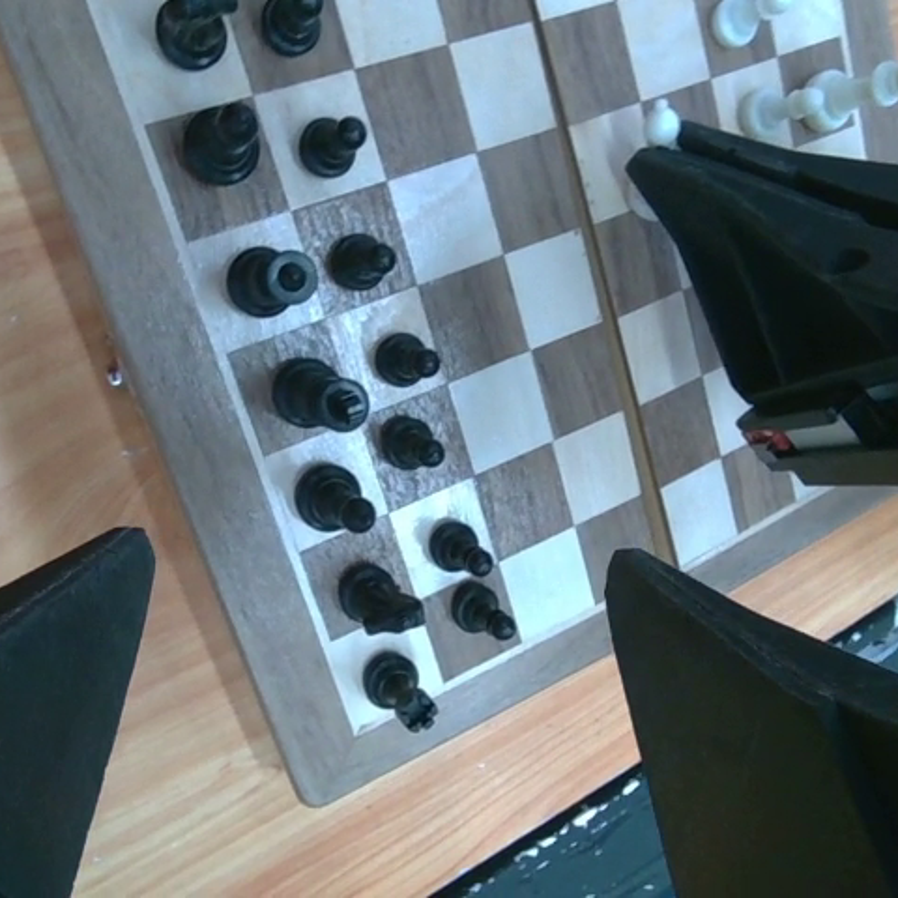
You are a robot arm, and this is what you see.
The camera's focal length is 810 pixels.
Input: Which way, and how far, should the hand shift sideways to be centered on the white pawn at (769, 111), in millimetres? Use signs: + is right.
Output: 127
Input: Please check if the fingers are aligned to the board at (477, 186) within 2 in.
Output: yes
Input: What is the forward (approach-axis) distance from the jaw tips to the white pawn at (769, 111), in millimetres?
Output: 179
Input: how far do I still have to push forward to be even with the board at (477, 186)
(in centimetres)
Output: 13.3
